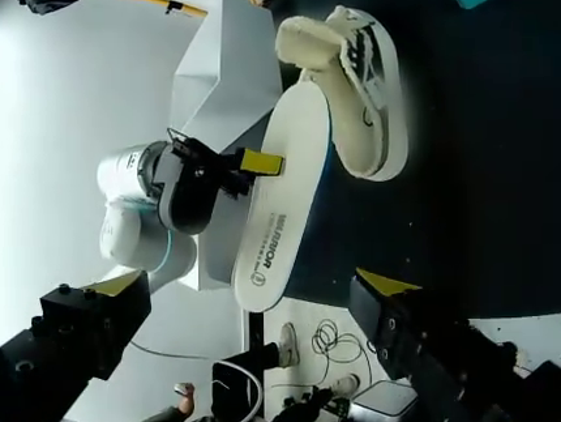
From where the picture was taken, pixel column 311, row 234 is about 0.44 m away.
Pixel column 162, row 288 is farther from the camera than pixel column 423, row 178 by 1.24 m.
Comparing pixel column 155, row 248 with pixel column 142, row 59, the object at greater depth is pixel column 142, row 59.
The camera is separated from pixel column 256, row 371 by 1.36 m.
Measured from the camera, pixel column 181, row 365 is 1.52 m away.
